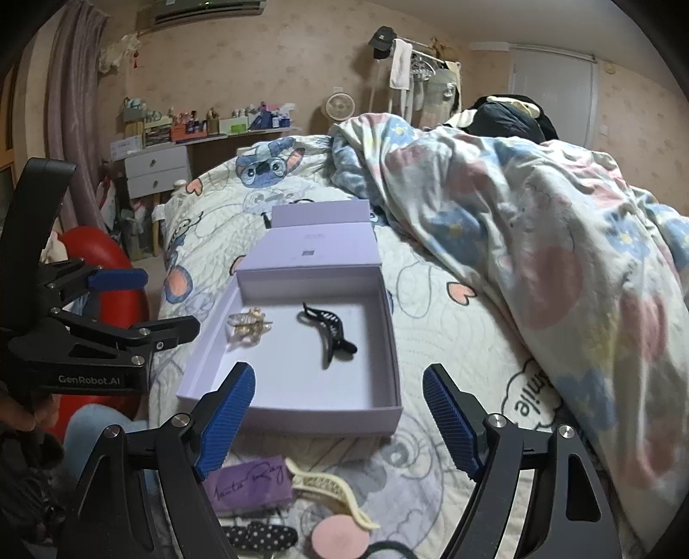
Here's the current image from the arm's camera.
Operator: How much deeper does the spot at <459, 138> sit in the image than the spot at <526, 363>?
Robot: 0.230 meters
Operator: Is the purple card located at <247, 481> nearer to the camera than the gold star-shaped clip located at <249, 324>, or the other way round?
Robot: The purple card
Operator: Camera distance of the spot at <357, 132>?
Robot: 0.769 meters
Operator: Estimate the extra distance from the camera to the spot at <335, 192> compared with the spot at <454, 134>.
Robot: 0.164 meters
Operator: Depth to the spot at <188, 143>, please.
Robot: 1.129 meters
